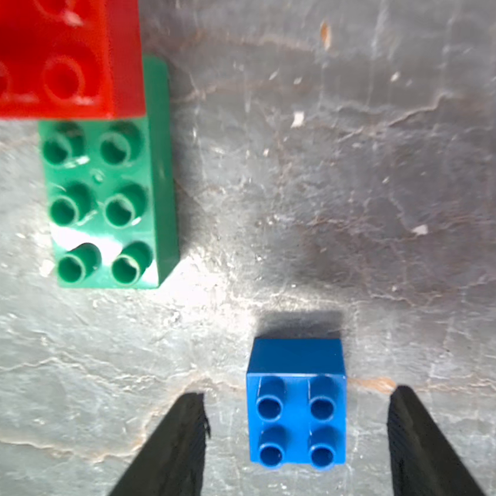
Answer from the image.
Not the length, the width: how wide is the small blue square plastic brick at 295,371, in centimeters?
Best guess: 3 cm.
I want to know how far the small blue square plastic brick at 295,371 is from the camera. [centimeters]
It's about 13 cm away.
Between the small blue square plastic brick at 295,371 and the long dark green studded bar at 107,160, how far is it, in centimeters?
Best guess: 8 cm.
